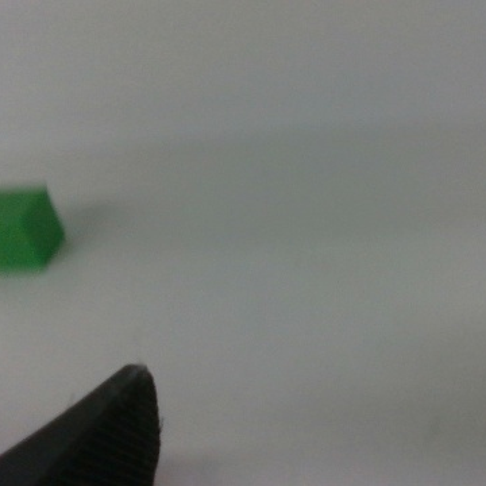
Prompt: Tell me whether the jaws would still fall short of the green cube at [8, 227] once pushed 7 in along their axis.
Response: Yes

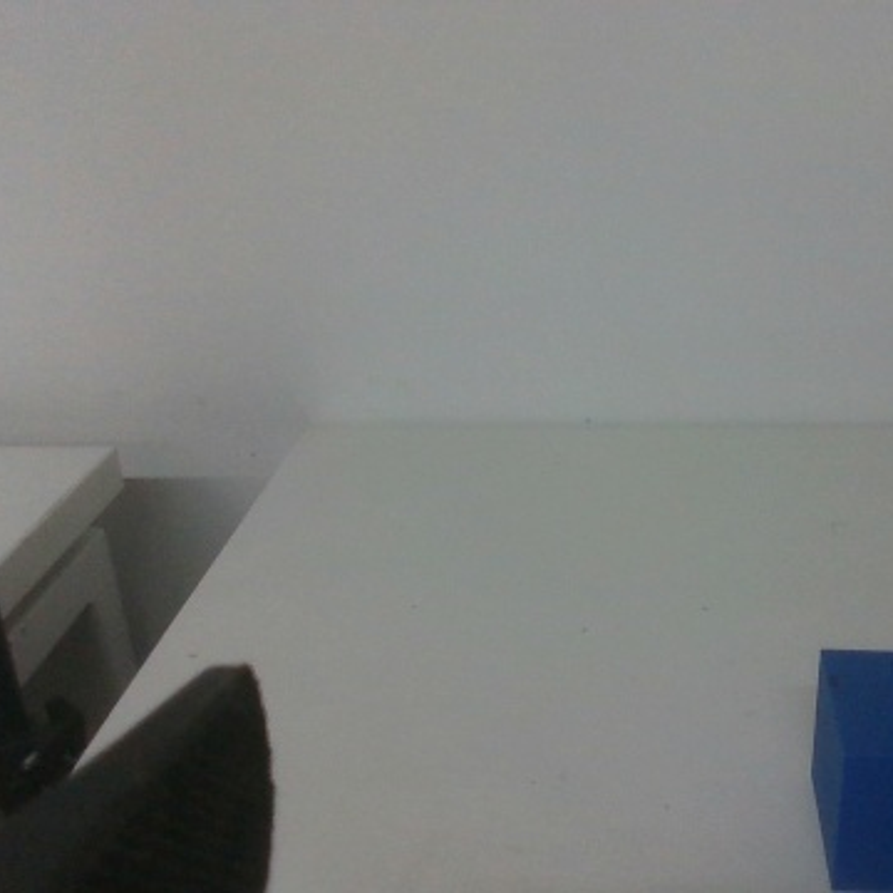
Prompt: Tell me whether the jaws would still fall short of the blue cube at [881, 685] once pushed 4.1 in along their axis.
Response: Yes

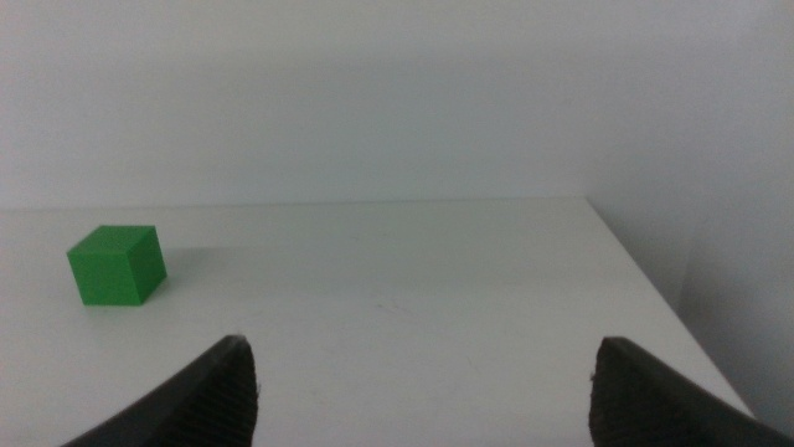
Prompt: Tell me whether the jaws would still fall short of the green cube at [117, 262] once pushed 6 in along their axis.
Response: Yes

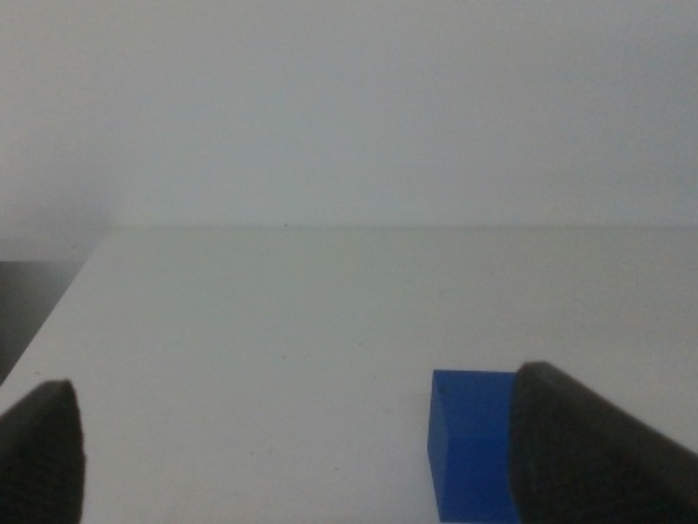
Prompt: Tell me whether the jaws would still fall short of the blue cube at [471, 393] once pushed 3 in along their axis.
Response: Yes

